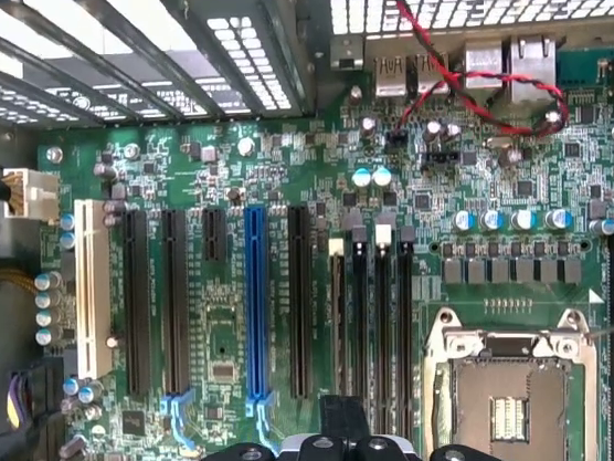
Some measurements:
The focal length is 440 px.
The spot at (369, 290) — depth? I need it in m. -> Approx. 0.20 meters
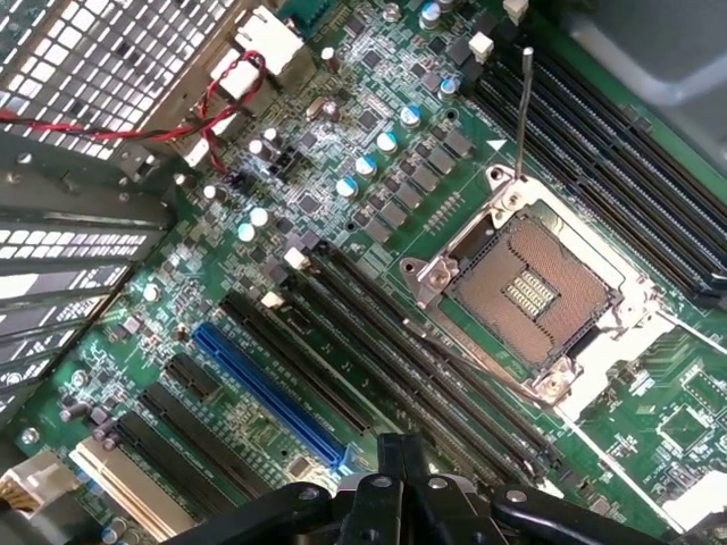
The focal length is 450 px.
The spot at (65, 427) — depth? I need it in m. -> Approx. 0.22 meters
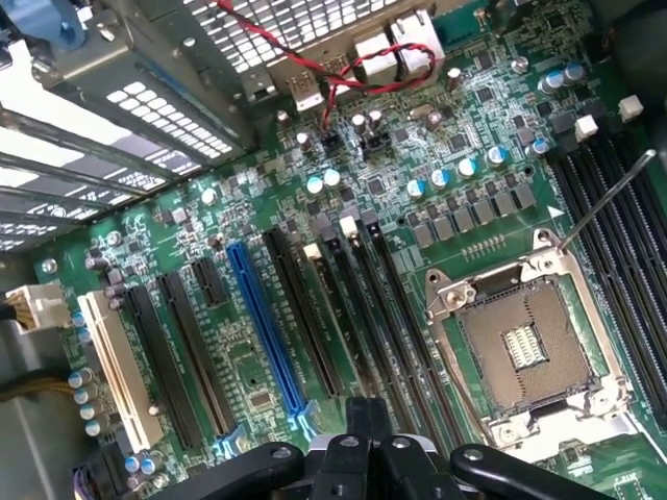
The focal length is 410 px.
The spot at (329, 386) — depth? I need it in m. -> Approx. 0.20 meters
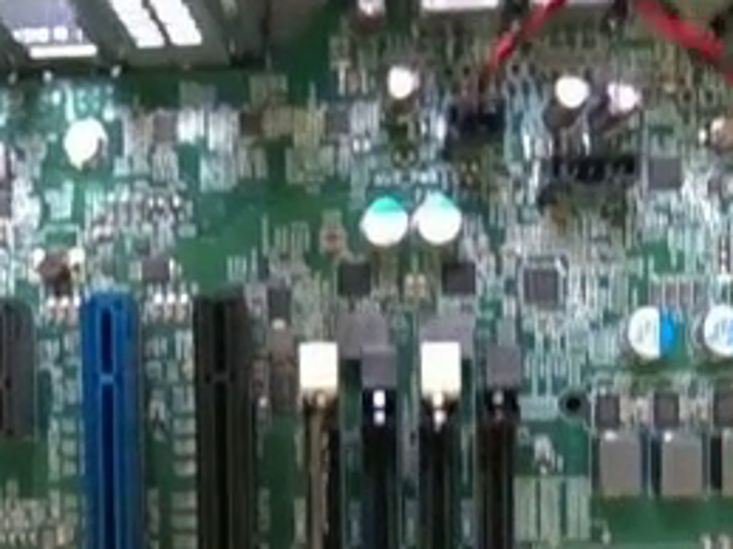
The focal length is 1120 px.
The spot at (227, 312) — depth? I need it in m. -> Approx. 0.20 meters
